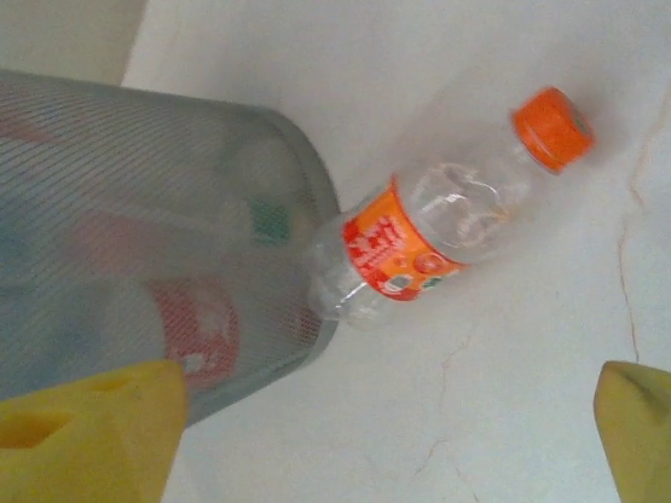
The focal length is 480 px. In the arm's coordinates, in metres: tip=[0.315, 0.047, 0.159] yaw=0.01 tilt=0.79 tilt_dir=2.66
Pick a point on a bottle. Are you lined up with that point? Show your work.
Bottle: at (447, 223)
Where the gripper would land if it went straight down: (618, 265)
Gap right in the picture ≈ -0.054 m
Gap up in the picture ≈ 0.018 m
Picture right, in the arm's axes = (cos(yaw), sin(yaw)) = (cos(0.01), sin(0.01)) = (1.000, 0.010)
Picture up, in the arm's axes = (-sin(yaw), cos(yaw)) = (-0.010, 1.000)
Move = gap right × picture right + gap up × picture up = -0.054 × (1.000, 0.010) + 0.018 × (-0.010, 1.000) = (-0.054, 0.017) m
New position = tip + move = (0.315, 0.047) + (-0.054, 0.017) = (0.261, 0.064) m
Distance to move = √((-0.054)² + 0.017²) = 0.057 m
Lined up (within 0.02 m)? 0.057 ≥ 0.02, so no
